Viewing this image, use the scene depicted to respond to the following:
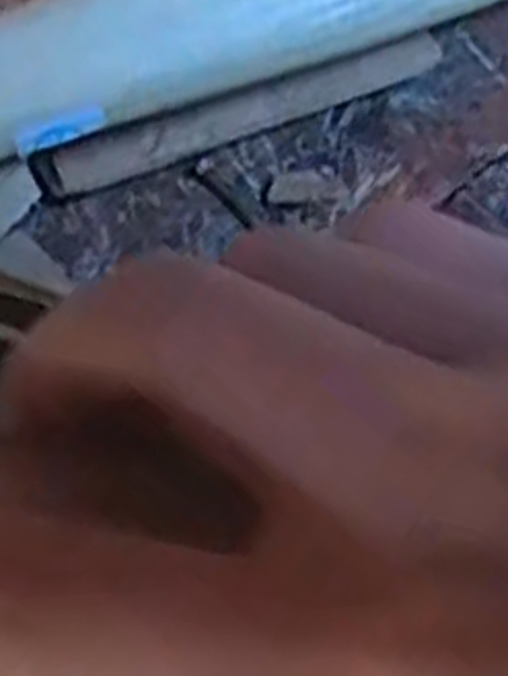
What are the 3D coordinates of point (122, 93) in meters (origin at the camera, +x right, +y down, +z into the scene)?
(-0.025, -0.048, 0.235)

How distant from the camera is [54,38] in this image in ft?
0.771

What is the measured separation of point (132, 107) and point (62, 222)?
4.2 centimetres

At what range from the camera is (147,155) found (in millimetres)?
262

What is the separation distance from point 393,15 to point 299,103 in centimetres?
3.5

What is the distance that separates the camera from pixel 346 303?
155 millimetres

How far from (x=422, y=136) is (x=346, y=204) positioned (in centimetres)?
2.6

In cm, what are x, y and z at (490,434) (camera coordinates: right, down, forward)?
(2.6, 1.1, 13.2)

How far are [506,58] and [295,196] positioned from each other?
6.5cm

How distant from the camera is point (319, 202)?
259 millimetres

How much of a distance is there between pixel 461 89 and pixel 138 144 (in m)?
0.076

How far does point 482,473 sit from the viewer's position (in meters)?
0.130

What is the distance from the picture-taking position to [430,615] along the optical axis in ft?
0.398

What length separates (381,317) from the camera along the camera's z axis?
15.2cm

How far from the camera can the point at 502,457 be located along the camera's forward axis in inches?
5.13

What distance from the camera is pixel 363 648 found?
121 mm

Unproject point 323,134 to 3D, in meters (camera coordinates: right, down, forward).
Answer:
(0.016, -0.046, 0.273)
